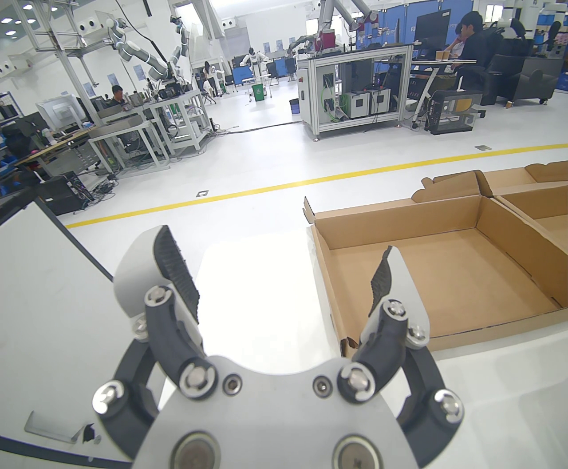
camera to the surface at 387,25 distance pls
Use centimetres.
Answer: Maybe 254.9 cm.
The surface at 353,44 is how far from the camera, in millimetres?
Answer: Maybe 2855 mm.
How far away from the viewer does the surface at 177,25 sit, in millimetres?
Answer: Looks like 3156 mm.
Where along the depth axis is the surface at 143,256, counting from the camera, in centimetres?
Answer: About 8.8 cm.
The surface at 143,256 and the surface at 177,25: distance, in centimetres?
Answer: Best guess: 484.4 cm.
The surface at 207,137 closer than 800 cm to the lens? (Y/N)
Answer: Y
